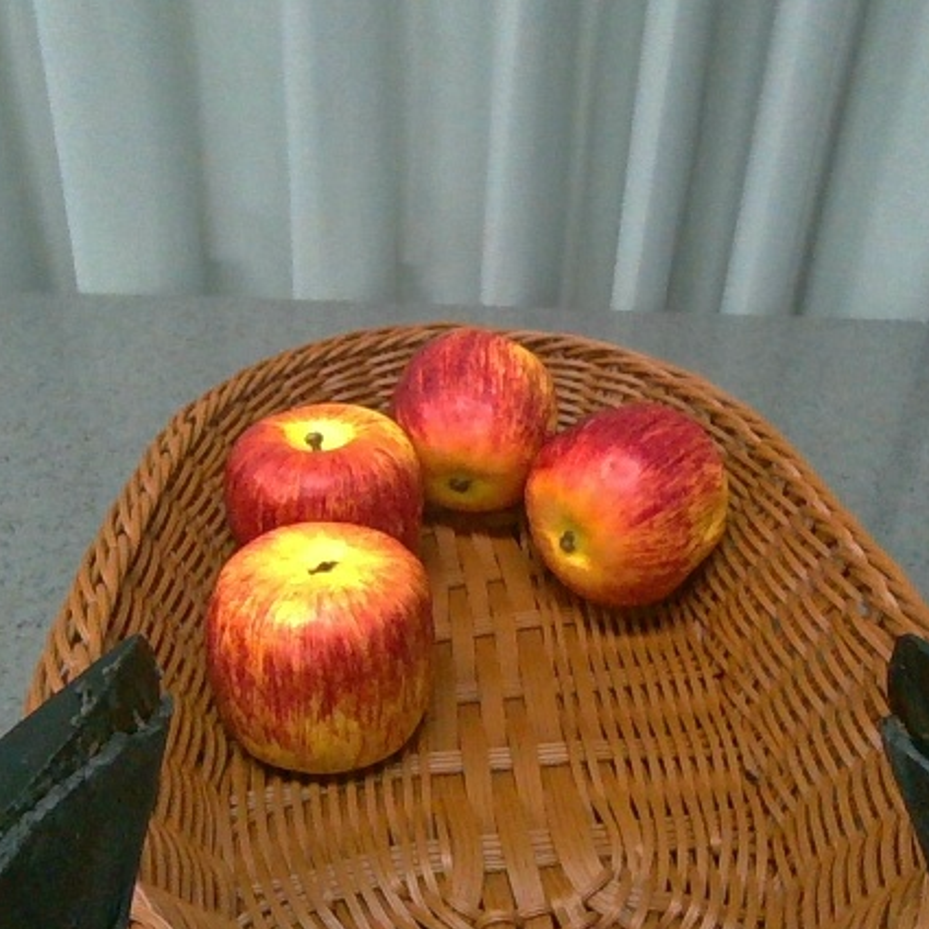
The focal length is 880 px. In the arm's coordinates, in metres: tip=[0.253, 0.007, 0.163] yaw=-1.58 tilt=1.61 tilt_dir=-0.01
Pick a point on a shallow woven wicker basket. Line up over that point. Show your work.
Shallow woven wicker basket: pixel (169, 477)
Where the gripper would land: below the picture
Error right in the picture ≈ -0.100 m
Error up in the picture ≈ 0.194 m
Picture right, in the arm's axes = (cos(yaw), sin(yaw)) = (cos(-1.58), sin(-1.58)) = (-0.009, -1.000)
Picture up, in the arm's axes = (-sin(yaw), cos(yaw)) = (1.000, -0.009)
Move = error right * picture right + error up * picture up = -0.100 * (-0.009, -1.000) + 0.194 * (1.000, -0.009) = (0.195, 0.098) m
Target = tip + move = (0.253, 0.007) + (0.195, 0.098) = (0.448, 0.105) m
Length of the move = sqrt(0.195^2 + 0.098^2) = 0.218 m
Lined up to begin with (within 0.02 m)? 0.218 >= 0.02, so no
